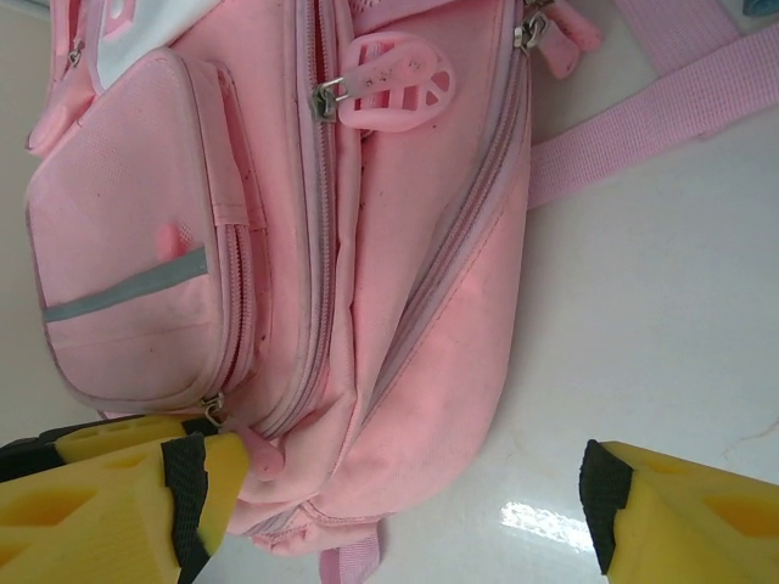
1. A bar sliding in from the left side of the image would reach which one last, the round pink rubber tag seen at [402, 77] or the pink webbing strap seen at [656, 117]?
(a) the pink webbing strap
(b) the round pink rubber tag
a
2. Turn this photo 90° to the right: does the pink webbing strap seen at [656, 117] end up above or below the round pink rubber tag seen at [402, 77]?
(a) below
(b) above
a
